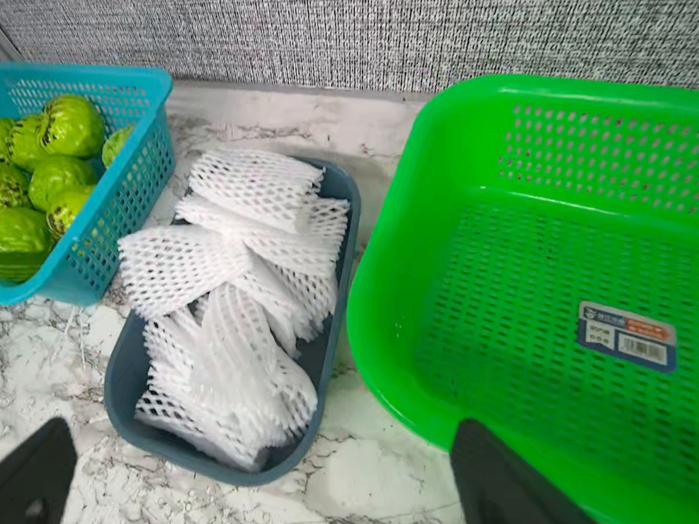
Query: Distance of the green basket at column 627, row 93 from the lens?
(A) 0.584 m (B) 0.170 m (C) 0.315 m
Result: C
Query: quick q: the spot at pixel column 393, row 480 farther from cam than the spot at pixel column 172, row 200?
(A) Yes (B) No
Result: B
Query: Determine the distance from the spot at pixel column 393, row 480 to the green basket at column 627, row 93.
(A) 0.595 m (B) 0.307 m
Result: B
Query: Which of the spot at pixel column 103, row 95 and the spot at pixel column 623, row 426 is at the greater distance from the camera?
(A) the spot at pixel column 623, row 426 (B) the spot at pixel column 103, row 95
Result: B
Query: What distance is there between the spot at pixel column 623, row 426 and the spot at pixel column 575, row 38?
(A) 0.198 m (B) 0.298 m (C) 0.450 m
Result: B
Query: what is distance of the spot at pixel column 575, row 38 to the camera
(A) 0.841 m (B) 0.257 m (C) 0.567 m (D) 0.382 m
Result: D
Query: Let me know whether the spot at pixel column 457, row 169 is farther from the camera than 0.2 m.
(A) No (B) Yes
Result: B
